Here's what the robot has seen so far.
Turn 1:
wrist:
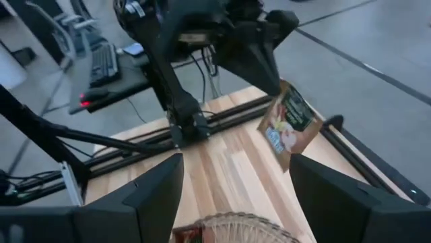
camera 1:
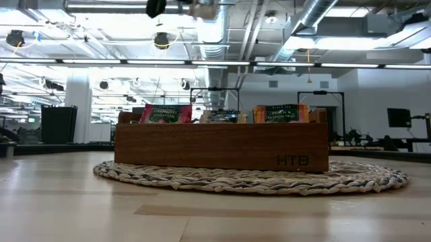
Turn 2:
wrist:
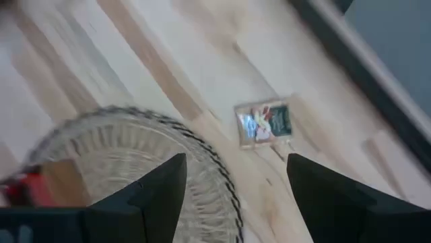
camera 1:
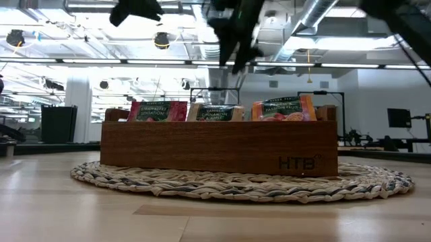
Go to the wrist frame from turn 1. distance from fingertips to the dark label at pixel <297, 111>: 0.128 metres
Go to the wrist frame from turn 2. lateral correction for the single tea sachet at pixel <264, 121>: right: 0.059 metres
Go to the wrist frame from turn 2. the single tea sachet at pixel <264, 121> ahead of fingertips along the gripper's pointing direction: 0.204 metres
